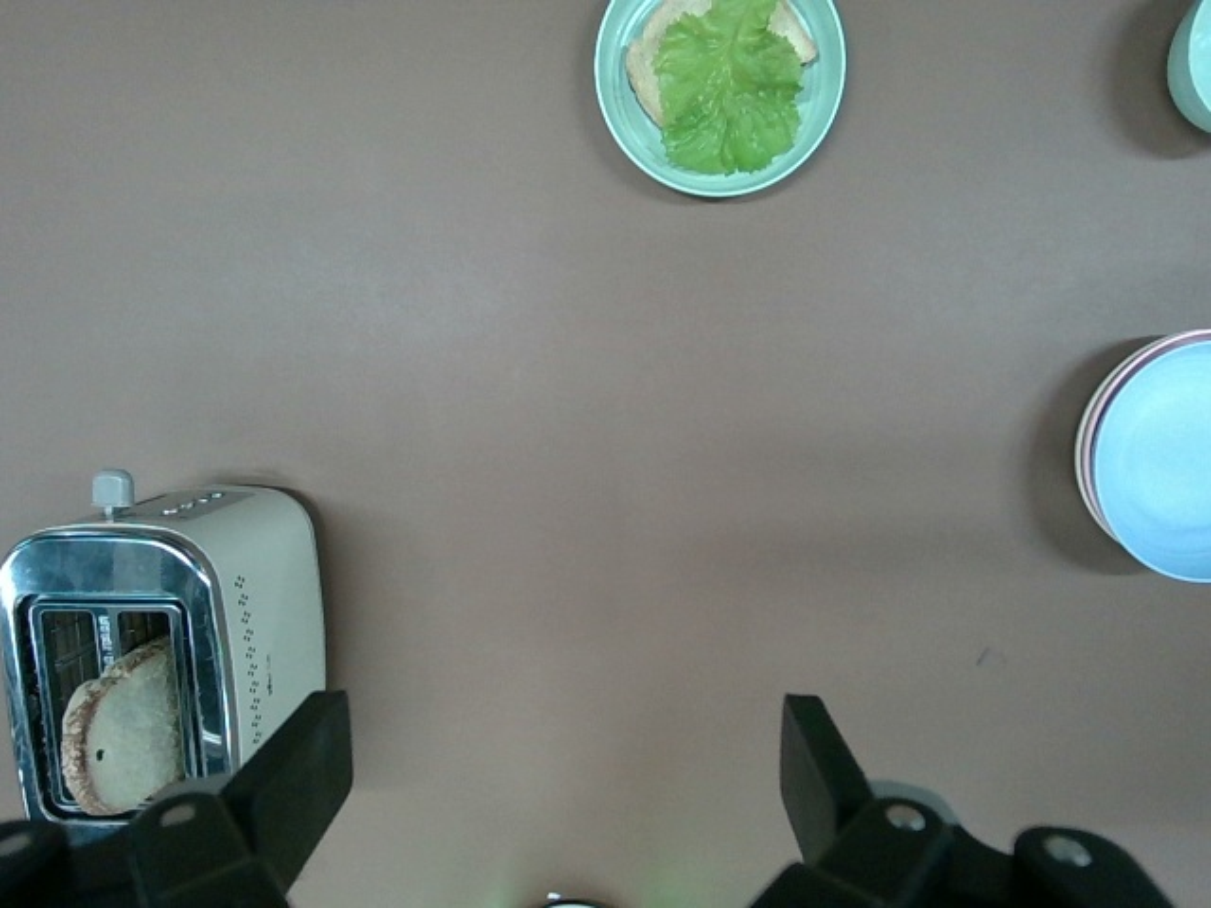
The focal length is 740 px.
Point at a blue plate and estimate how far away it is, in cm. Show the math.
Location: (1155, 434)
Endpoints: (1151, 362), (1151, 566)
Apparent size = 566 - 362 = 204 px
Actual size ≈ 16.7 cm
Depth = focal length · actual size / apparent size = 740 · 16.7 / 204 = 60.6 cm
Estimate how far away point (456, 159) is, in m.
0.608
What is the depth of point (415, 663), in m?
0.669
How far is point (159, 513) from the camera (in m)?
0.527
